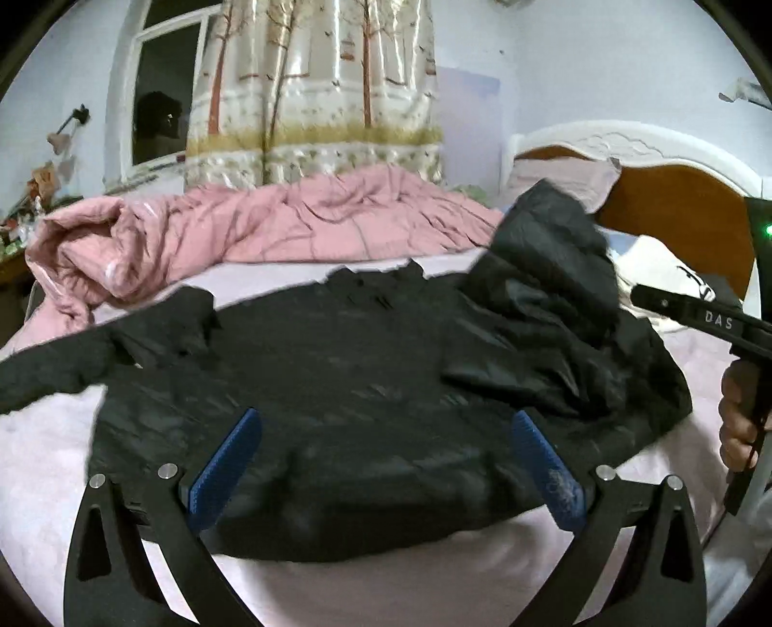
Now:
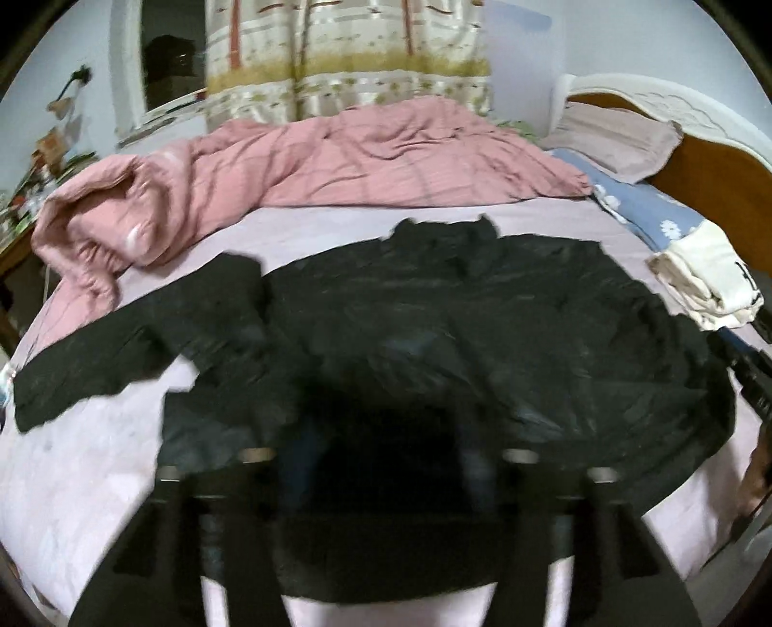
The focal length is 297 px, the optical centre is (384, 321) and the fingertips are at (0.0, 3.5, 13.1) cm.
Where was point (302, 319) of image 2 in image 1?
[241, 341]
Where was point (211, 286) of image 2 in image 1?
[168, 310]
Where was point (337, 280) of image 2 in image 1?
[274, 313]
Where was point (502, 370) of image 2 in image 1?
[407, 375]
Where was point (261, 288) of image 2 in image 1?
[209, 313]
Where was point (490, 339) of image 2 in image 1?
[401, 352]
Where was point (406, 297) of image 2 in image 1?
[332, 324]
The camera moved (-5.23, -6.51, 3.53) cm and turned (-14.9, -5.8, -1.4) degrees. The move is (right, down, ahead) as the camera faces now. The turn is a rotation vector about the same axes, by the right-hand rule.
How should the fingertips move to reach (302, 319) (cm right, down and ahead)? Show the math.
Same point in image 1: (241, 341)
Lens distortion: small
Corrected for the turn = (241, 341) rotated by (14.9, 5.8, 1.4) degrees = (275, 261)
Shift in y = 261 - 319 = -58 px
Pixels from centre = 261 - 321 = -60 px
Depth = (focal length * move down - pixels from centre * move ahead) / shift = (297 * (-6.51) - (-60) * 3.53) / (-58) = (-1933.47 - (-211.8)) / (-58) = -1721.67 / (-58) = 29.7 cm
Right of the camera: about -8.4 cm
Down from the camera: about -0.2 cm
From the fingertips = (right, down, depth) - fingertips = (-8.4, -0.2, 29.7) - (0.0, 3.5, 13.1) = (-8.4, -3.7, 16.6) cm
Between the fingers? no
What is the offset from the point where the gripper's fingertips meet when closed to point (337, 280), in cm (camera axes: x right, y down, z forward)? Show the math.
Same point in image 1: (274, 313)
Lens distortion: small
Corrected for the turn = (274, 313) rotated by (14.9, 5.8, 1.4) degrees = (305, 232)
Shift in y = 232 - 280 = -48 px
Pixels from centre = 232 - 321 = -89 px
Depth = (focal length * move down - pixels from centre * move ahead) / shift = (297 * (-6.51) - (-89) * 3.53) / (-48) = (-1933.47 - (-314.17)) / (-48) = -1619.3 / (-48) = 33.7 cm
Right of the camera: about -5.5 cm
Down from the camera: about -4.8 cm
From the fingertips = (right, down, depth) - fingertips = (-5.5, -4.8, 33.7) - (0.0, 3.5, 13.1) = (-5.5, -8.3, 20.6) cm
Between the fingers? no
